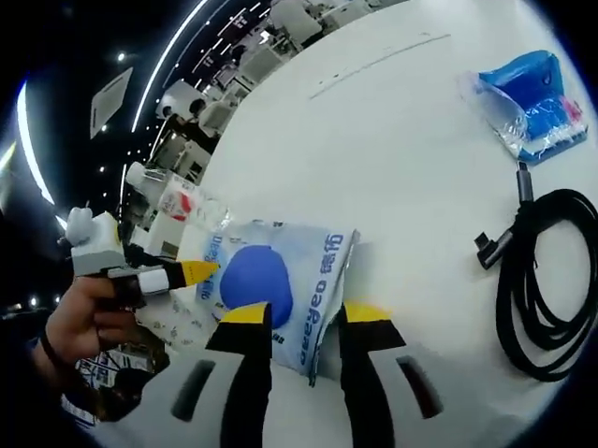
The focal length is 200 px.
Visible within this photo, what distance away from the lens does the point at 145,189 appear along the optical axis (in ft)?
0.675

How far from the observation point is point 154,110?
346.2 cm

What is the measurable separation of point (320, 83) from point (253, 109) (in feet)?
1.060

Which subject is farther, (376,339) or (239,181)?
(239,181)

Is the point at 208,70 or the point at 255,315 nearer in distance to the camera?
the point at 255,315

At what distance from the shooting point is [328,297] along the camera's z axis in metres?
0.109

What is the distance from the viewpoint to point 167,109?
238.6 cm

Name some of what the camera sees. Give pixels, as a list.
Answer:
- coiled black cable [552, 280]
- small blue packet [529, 93]

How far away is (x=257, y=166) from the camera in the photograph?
0.999ft

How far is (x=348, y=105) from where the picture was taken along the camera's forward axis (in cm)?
20.8

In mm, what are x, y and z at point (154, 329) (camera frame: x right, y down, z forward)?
(-169, 125, 161)

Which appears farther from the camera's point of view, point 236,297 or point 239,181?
point 239,181

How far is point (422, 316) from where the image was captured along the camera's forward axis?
85 millimetres

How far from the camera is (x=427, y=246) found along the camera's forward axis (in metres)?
0.099

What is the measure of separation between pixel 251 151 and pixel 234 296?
27.5 cm

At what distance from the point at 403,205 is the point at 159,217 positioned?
1.987 meters

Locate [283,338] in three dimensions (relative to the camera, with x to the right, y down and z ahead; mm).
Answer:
(-13, 88, 134)

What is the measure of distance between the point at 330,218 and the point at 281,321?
91 mm
